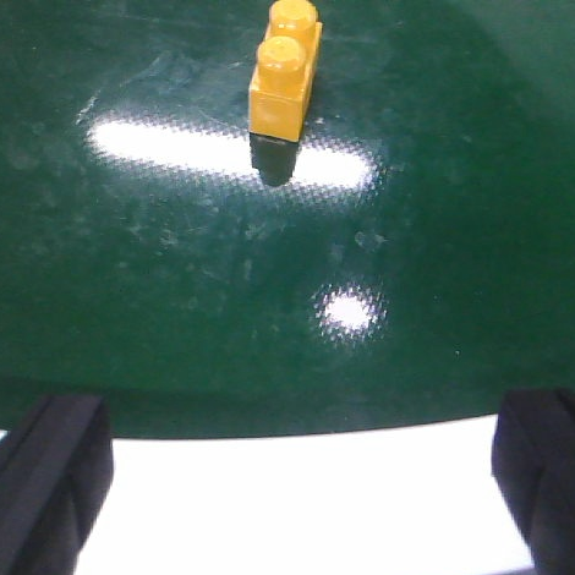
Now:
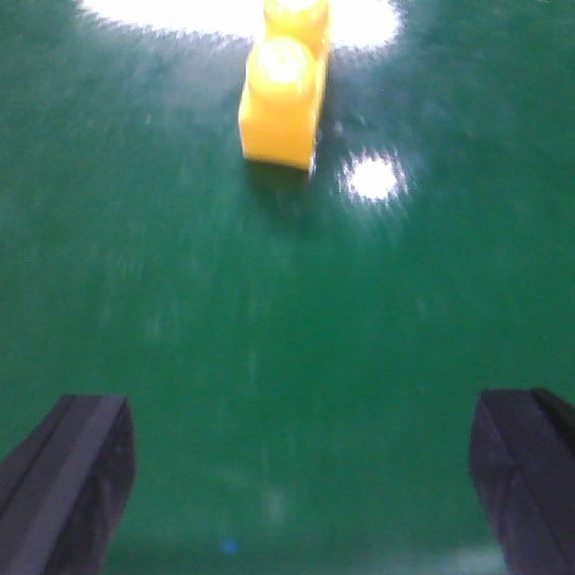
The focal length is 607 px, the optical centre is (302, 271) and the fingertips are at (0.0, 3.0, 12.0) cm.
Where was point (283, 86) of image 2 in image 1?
[283, 63]
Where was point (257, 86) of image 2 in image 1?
[264, 62]
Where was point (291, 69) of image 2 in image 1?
[289, 52]
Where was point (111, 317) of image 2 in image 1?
[141, 229]
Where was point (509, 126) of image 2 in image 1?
[444, 126]
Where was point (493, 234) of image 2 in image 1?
[433, 193]
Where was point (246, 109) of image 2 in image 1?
[255, 84]
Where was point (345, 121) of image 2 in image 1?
[325, 116]
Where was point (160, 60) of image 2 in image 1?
[191, 70]
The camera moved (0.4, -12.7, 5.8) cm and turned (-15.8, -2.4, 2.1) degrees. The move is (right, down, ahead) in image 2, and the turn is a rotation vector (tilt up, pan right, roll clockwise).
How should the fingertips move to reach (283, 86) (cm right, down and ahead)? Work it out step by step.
Same point in image 1: (283, 63)
Lens distortion: small
With the camera's turn undone = (283, 63) rotated by (15.8, 2.4, -2.1) degrees = (296, -149)
Shift in y = -149 − 86 = -235 px
Pixels from centre = -149 − 271 = -420 px
Depth = (focal length × move down − pixels from centre × move ahead) / shift = (607 × (-12.7) − (-420) × 5.8) / (-235) = (-7708.9 − (-2436)) / (-235) = -5272.9 / (-235) = 22.4 cm
Right of the camera = (x − centre x) × depth / focal length = (283 − 302) × 22.4 / 607 = -0.7 cm
Down from the camera = (y − centre y) × depth / focal length = (86 − 271) × 22.4 / 607 = -6.8 cm
From the fingertips = (right, down, depth) − fingertips = (-0.7, -6.8, 22.4) − (0.0, 3.0, 12.0) = (-0.7, -9.8, 10.4) cm
If I closed now, would that point be between the fingertips? no
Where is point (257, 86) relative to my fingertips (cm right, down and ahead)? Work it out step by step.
Same point in image 1: (264, 62)
Lens distortion: small
With the camera's turn undone = (264, 62) rotated by (15.8, 2.4, -2.1) degrees = (274, -149)
Shift in y = -149 − 86 = -235 px
Pixels from centre = -149 − 271 = -420 px
Depth = (focal length × move down − pixels from centre × move ahead) / shift = (607 × (-12.7) − (-420) × 5.8) / (-235) = (-7708.9 − (-2436)) / (-235) = -5272.9 / (-235) = 22.4 cm
Right of the camera = (x − centre x) × depth / focal length = (257 − 302) × 22.4 / 607 = -1.7 cm
Down from the camera = (y − centre y) × depth / focal length = (86 − 271) × 22.4 / 607 = -6.8 cm
From the fingertips = (right, down, depth) − fingertips = (-1.7, -6.8, 22.4) − (0.0, 3.0, 12.0) = (-1.7, -9.8, 10.4) cm
If I closed now, would that point be between the fingertips? no
